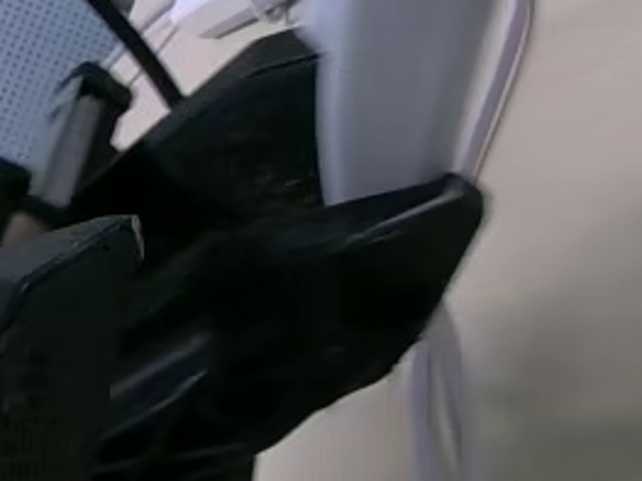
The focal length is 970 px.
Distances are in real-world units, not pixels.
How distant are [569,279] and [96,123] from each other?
10.9 centimetres

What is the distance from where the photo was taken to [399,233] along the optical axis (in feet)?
0.34

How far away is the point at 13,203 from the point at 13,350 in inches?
3.62

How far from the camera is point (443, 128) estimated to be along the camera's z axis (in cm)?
10.3

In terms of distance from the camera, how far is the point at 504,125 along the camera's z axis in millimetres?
259

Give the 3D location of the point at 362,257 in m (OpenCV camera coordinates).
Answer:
(0.005, 0.002, 0.107)

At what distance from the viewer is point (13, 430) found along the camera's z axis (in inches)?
2.89

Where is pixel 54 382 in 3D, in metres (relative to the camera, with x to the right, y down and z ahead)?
(-0.022, 0.011, 0.081)

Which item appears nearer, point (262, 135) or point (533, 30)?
point (262, 135)

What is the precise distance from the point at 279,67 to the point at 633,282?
102 mm

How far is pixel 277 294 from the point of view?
4.44 inches

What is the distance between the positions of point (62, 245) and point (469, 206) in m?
0.04

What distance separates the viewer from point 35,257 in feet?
0.28

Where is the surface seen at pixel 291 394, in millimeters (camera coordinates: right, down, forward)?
(-3, 19, 122)

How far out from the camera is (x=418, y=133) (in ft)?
0.34

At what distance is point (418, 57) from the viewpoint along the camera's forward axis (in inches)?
3.72

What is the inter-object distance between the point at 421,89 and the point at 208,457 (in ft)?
0.20

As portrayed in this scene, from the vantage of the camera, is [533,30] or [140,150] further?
[533,30]

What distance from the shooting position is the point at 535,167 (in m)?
0.24
